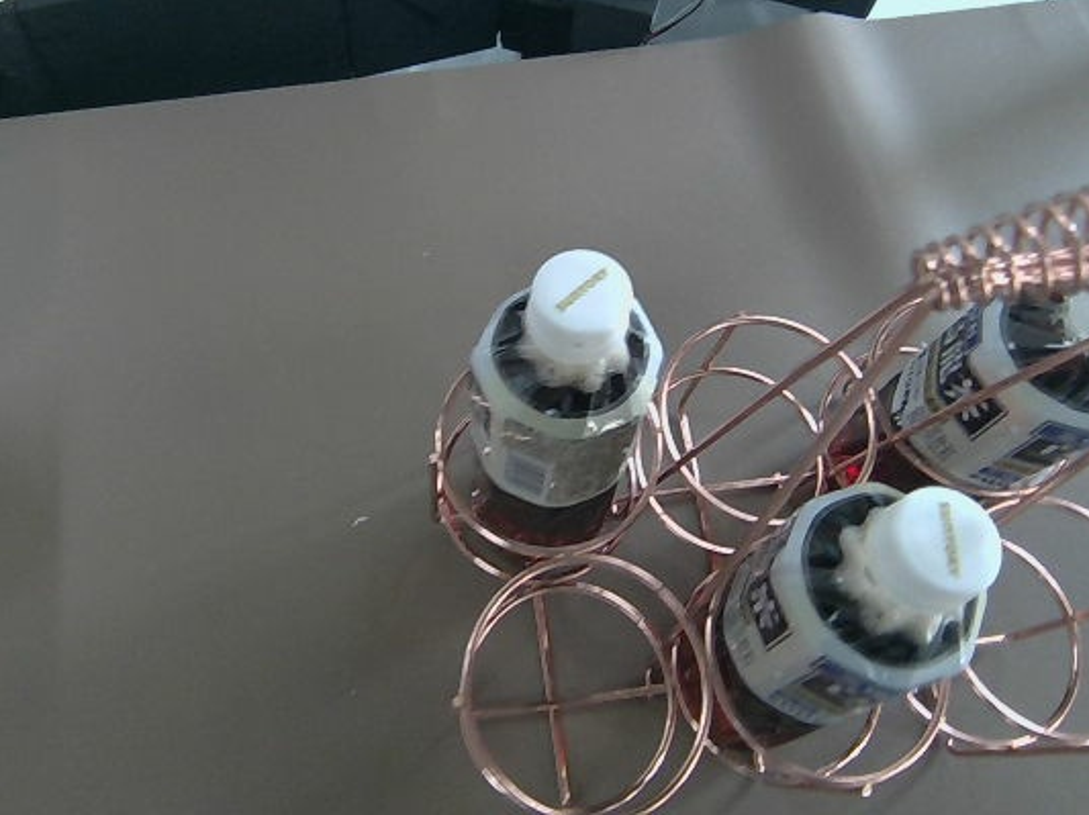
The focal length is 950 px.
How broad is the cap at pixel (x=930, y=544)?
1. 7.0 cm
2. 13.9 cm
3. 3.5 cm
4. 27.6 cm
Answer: 3
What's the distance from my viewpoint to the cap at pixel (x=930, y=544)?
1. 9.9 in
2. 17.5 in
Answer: 1
